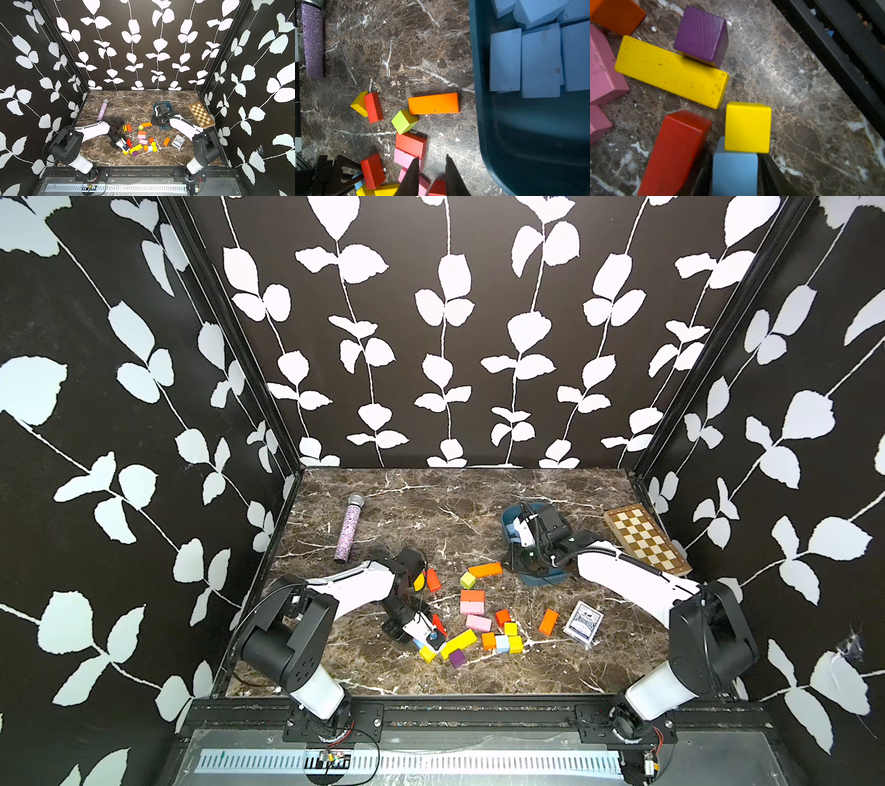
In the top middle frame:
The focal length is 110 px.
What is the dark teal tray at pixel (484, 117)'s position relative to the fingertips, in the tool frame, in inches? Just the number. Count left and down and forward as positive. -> -2.0, -1.0, +1.0
